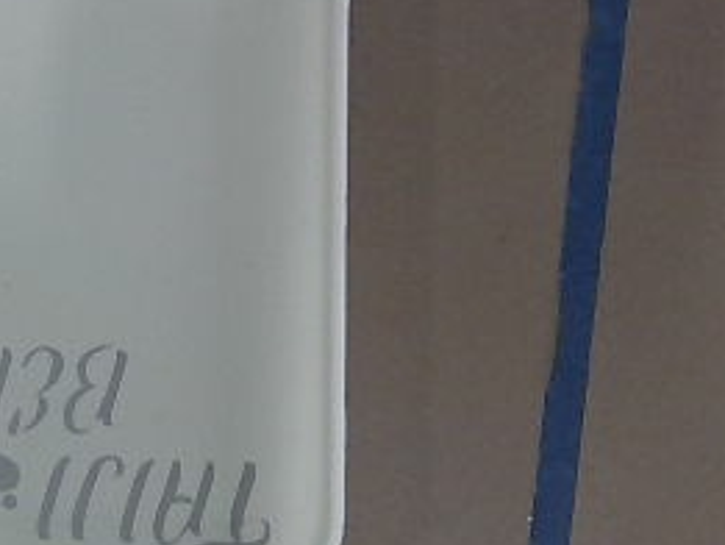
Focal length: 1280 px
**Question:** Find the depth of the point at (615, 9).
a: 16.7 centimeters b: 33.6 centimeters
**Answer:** b: 33.6 centimeters

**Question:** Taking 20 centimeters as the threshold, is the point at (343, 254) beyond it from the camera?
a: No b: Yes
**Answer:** b: Yes

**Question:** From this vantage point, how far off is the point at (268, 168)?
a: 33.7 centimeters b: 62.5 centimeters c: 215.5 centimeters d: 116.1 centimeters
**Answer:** a: 33.7 centimeters

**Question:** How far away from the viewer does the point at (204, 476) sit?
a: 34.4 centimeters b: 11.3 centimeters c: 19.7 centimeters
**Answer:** a: 34.4 centimeters

